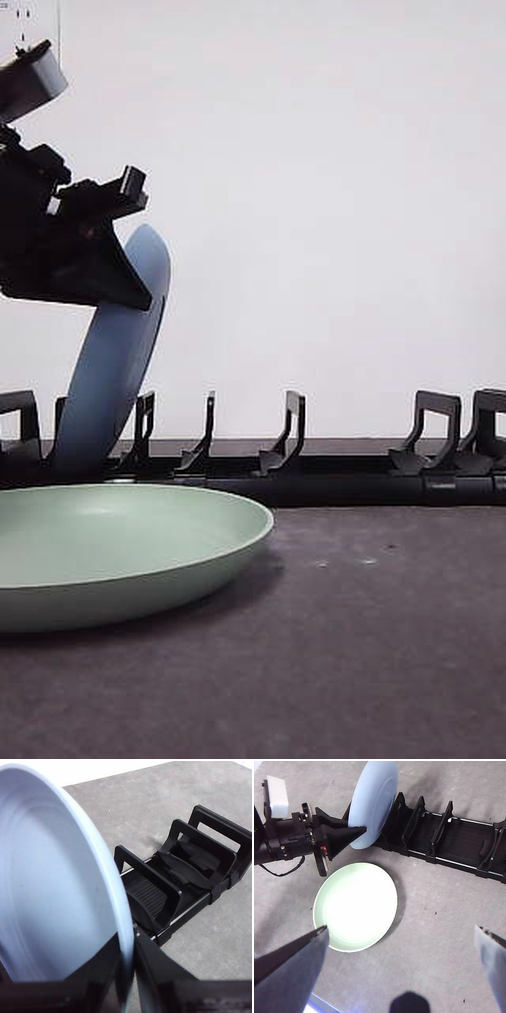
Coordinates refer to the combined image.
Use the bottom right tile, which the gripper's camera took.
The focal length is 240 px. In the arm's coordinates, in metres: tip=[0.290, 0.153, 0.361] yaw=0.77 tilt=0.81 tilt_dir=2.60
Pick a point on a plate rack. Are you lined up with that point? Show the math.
Plate rack: pixel (471, 840)
Going straight down, the gripper lands at: (451, 972)
Offset right in the image ~ 0.060 m
Offset up in the image ~ 0.266 m
Image right, in the arm's axes = (cos(yaw), sin(yaw)) = (cos(0.77), sin(0.77)) = (0.718, 0.696)
Image up, in the arm's axes = (-sin(yaw), cos(yaw)) = (-0.696, 0.718)
Move = offset right * image right + offset up * image up = 0.060 * (0.718, 0.696) + 0.266 * (-0.696, 0.718) = (-0.142, 0.233) m
Goal = tip + move = (0.290, 0.153) + (-0.142, 0.233) = (0.148, 0.386) m
Distance to move = sqrt((-0.142)**2 + 0.233**2) = 0.273 m
Lined up (within 0.02 m)? 0.273 >= 0.02, so no
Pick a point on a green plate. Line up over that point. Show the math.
Green plate: pixel (355, 905)
Going straight down, the gripper lands at: (451, 972)
Offset right in the image ~ -0.208 m
Offset up in the image ~ 0.145 m
Image right, in the arm's axes = (cos(yaw), sin(yaw)) = (cos(0.77), sin(0.77)) = (0.718, 0.696)
Image up, in the arm's axes = (-sin(yaw), cos(yaw)) = (-0.696, 0.718)
Move = offset right * image right + offset up * image up = -0.208 * (0.718, 0.696) + 0.145 * (-0.696, 0.718) = (-0.250, -0.041) m
Goal = tip + move = (0.290, 0.153) + (-0.250, -0.041) = (0.040, 0.112) m
Distance to move = sqrt((-0.250)**2 + (-0.041)**2) = 0.253 m
Already lined up (within 0.02 m)? 0.253 >= 0.02, so no
